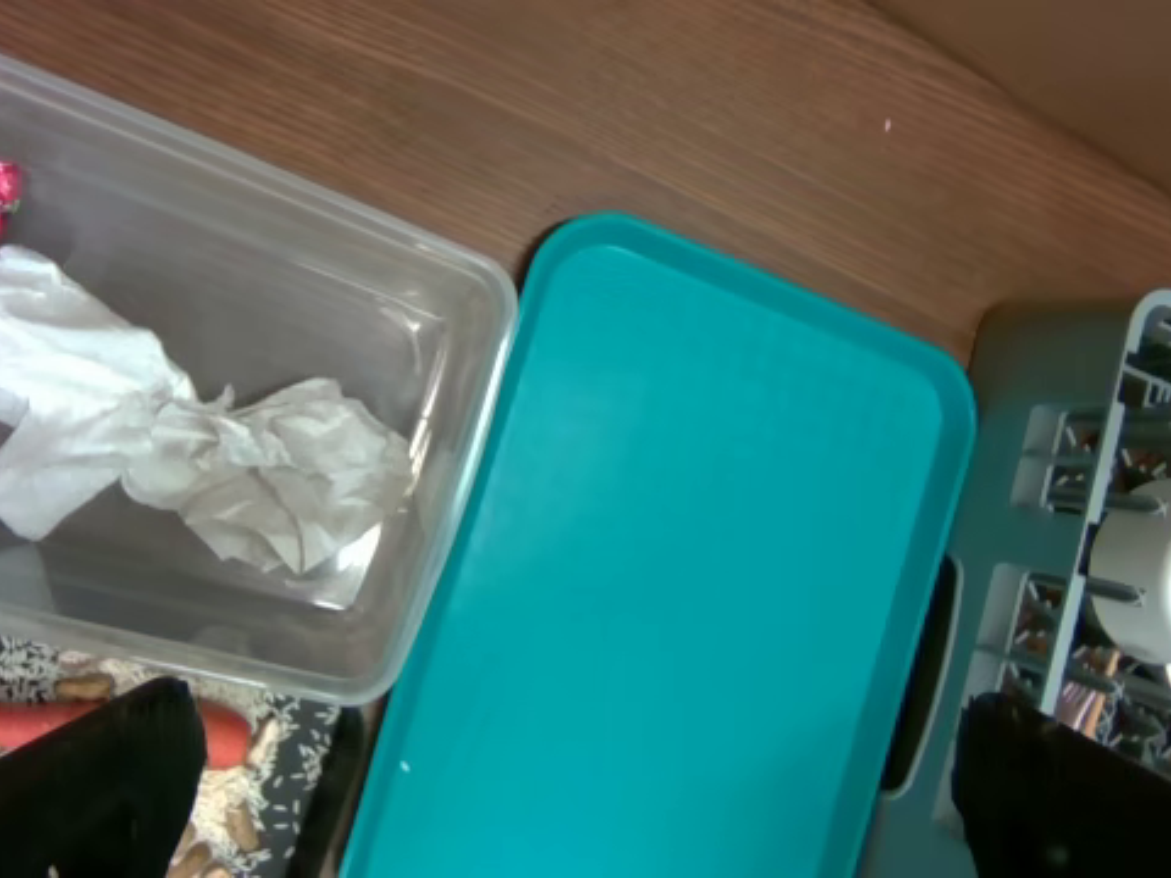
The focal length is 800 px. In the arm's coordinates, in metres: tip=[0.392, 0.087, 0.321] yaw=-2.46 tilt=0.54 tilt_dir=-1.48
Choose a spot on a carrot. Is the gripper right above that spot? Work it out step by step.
Carrot: at (6, 728)
Going straight down, the gripper lands at: (381, 505)
Offset right in the image ≈ -0.160 m
Offset up in the image ≈ -0.100 m
Image right, in the arm's axes = (cos(yaw), sin(yaw)) = (cos(-2.46), sin(-2.46)) = (-0.777, -0.630)
Image up, in the arm's axes = (-sin(yaw), cos(yaw)) = (0.630, -0.777)
Move = offset right × image right + offset up × image up = -0.160 × (-0.777, -0.630) + (-0.100) × (0.630, -0.777) = (0.061, 0.178) m
Target = tip + move = (0.392, 0.087) + (0.061, 0.178) = (0.453, 0.265) m
Length of the move = √(0.061² + 0.178²) = 0.188 m
Lined up (within 0.02 m)? 0.188 ≥ 0.02, so no
